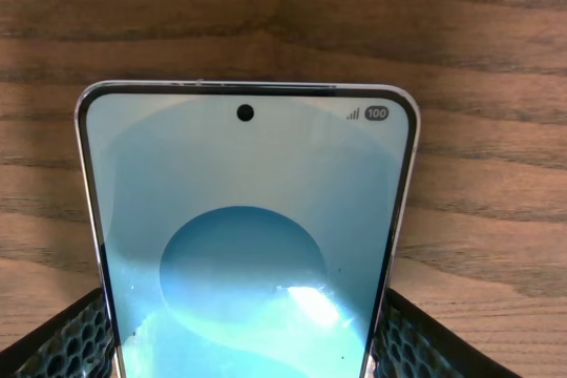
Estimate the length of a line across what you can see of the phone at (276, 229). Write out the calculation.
Physical size ≈ 6.9 cm
Opposite edges: (92, 229), (398, 229)
Apparent size = 398 − 92 = 306 px
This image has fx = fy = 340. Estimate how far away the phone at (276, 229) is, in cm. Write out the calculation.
Distance from the camera = focal length × physical size / apparent size = 340 × 6.9 / 306 = 7.7 cm
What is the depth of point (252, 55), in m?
0.072
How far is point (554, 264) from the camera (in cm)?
9.1
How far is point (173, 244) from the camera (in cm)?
7.8
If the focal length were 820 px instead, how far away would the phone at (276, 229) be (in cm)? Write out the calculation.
Distance from the camera = focal length × physical size / apparent size = 820 × 6.9 / 306 = 18.5 cm
